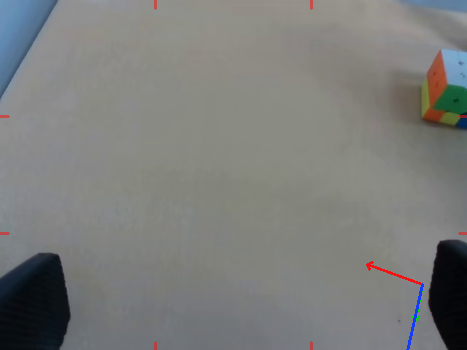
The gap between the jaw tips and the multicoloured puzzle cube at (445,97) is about 41.0 centimetres.
